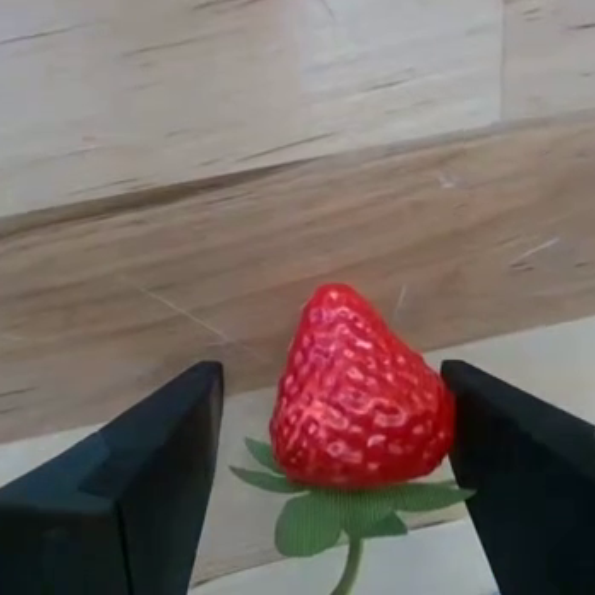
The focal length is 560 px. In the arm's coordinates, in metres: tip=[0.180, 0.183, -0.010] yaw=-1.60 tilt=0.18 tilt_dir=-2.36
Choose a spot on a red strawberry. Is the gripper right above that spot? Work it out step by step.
Red strawberry: at (362, 425)
Spot straight below the gripper: (331, 387)
Error right in the picture ≈ 0.000 m
Error up in the picture ≈ 0.009 m, after correcting for the viewing angle (in raw pixels, the point is below the landing spot)
Picture right, in the arm's axes = (cos(yaw), sin(yaw)) = (cos(-1.60), sin(-1.60)) = (-0.029, -1.000)
Picture up, in the arm's axes = (-sin(yaw), cos(yaw)) = (1.000, -0.029)
Move = error right · picture right + error up · picture up = 0.000 · (-0.029, -1.000) + 0.009 · (1.000, -0.029) = (0.009, 0.000) m
Goal = tip + move = (0.180, 0.183) + (0.009, 0.000) = (0.189, 0.183) m
Distance to move = √(0.009² + 0.000²) = 0.009 m
Lined up (within 0.02 m)? 0.009 < 0.02, so yes
